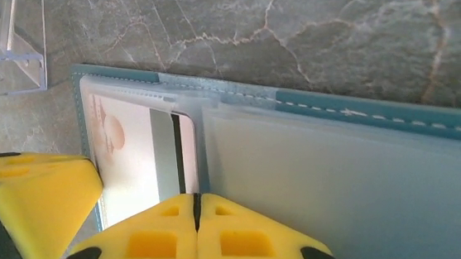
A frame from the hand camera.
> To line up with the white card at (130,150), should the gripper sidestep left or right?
left
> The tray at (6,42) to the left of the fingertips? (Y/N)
Y
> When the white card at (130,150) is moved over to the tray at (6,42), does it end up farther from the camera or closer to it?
farther
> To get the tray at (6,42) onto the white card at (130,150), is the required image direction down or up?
down
